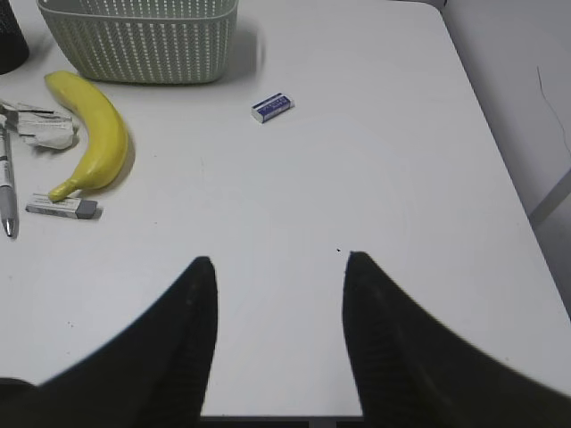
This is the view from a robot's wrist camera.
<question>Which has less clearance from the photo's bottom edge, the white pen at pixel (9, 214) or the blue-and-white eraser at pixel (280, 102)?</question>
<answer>the white pen</answer>
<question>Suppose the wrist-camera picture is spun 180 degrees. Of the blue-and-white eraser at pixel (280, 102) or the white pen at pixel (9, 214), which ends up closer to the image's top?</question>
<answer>the white pen</answer>
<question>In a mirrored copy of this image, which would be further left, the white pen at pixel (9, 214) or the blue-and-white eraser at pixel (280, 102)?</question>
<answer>the blue-and-white eraser</answer>
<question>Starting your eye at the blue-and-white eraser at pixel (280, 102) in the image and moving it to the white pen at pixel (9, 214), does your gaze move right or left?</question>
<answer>left</answer>
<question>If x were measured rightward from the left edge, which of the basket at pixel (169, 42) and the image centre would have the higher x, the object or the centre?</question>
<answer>the centre</answer>
